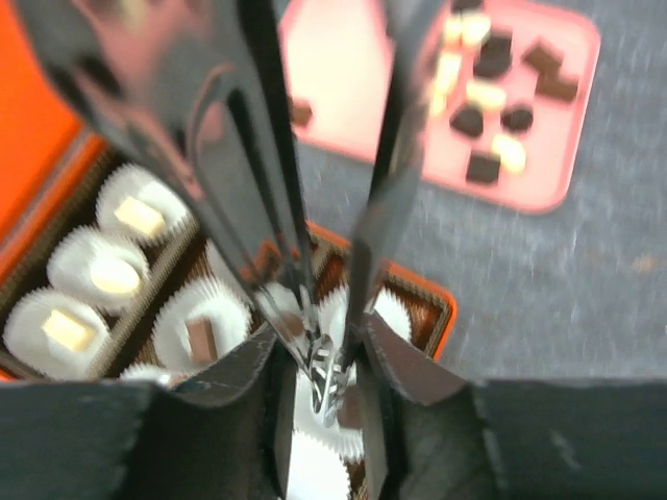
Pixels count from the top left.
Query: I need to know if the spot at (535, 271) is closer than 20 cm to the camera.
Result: No.
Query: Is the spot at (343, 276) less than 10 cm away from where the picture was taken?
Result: No.
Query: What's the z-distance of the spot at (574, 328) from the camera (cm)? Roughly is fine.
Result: 34
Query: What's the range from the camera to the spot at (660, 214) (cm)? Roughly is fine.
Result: 36
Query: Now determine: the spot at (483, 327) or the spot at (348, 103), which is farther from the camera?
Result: spot at (348, 103)
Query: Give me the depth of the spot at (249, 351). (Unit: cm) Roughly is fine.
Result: 10
